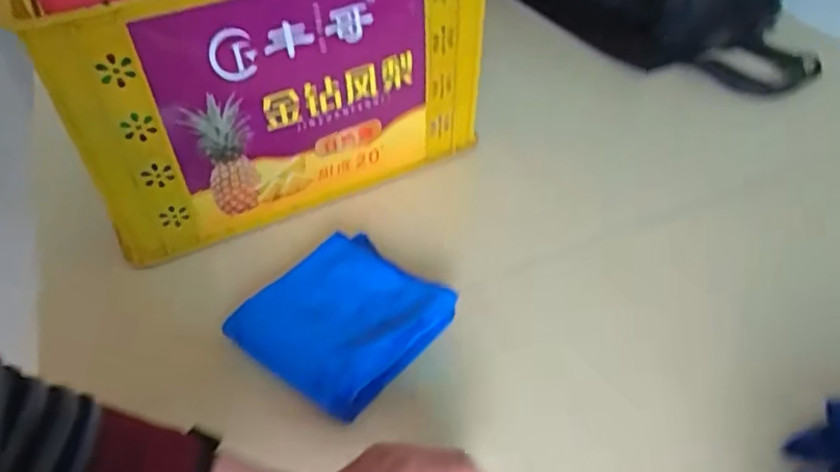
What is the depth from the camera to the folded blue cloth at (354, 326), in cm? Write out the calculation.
Edges: (223, 332), (456, 295)
Real span across the line of sight ≈ 22.2 cm
Span in the image = √((456 - 223)² + (332 - 295)²) = 236 px
Focal length ≈ 620 px
Depth = focal length · real span / span in the image = 620 · 22.2 / 236 = 58.3 cm
